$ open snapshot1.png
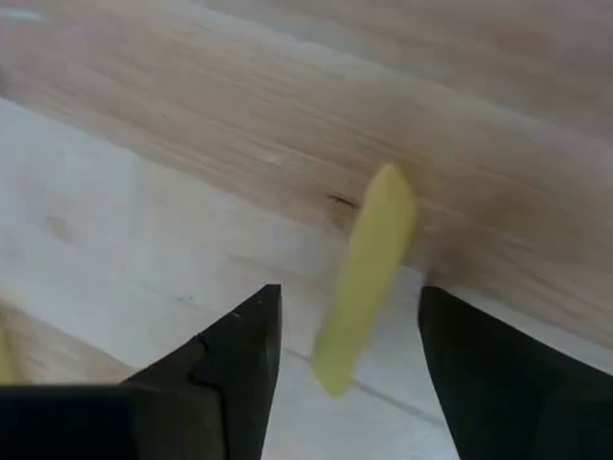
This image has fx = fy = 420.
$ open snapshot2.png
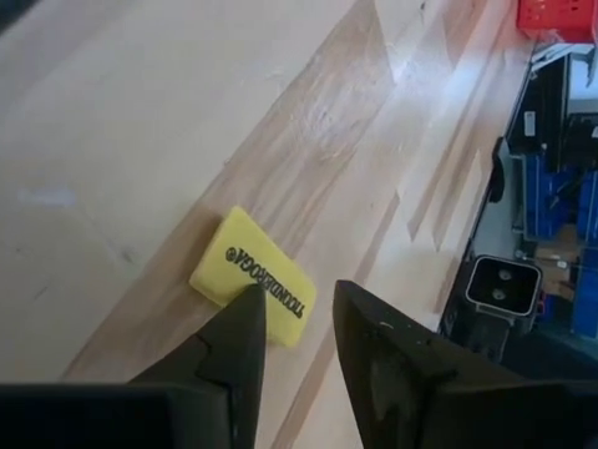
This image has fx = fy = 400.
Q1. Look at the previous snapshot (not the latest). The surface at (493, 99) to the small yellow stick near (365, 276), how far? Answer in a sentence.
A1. distance from the surface at (493, 99) to the small yellow stick near (365, 276) is roughly 5.3 cm

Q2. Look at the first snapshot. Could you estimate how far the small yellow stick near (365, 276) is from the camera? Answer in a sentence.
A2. The small yellow stick near (365, 276) sits 11.2 cm from the camera.

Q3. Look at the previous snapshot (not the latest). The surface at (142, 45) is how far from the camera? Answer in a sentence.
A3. The surface at (142, 45) has a depth from the camera of 10.8 cm.

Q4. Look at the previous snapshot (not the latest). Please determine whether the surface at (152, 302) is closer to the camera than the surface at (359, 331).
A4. no

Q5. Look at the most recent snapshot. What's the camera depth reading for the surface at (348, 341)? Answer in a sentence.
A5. In camera coordinates, the surface at (348, 341) has a depth of 9.3 cm.

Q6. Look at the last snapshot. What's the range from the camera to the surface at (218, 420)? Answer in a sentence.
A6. The surface at (218, 420) appears at a camera distance of 4.7 cm.

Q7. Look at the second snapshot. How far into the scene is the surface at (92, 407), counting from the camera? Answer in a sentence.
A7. The distance between the camera and the surface at (92, 407) comes out to 3.3 cm.

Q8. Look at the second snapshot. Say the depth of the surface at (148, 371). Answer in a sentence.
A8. The surface at (148, 371) sits 6.0 cm from the camera.

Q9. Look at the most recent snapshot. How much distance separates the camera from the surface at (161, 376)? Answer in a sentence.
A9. The distance between the camera and the surface at (161, 376) comes out to 5.7 cm.

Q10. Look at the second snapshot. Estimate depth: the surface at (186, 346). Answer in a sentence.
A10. The surface at (186, 346) is at a depth of 6.8 cm.

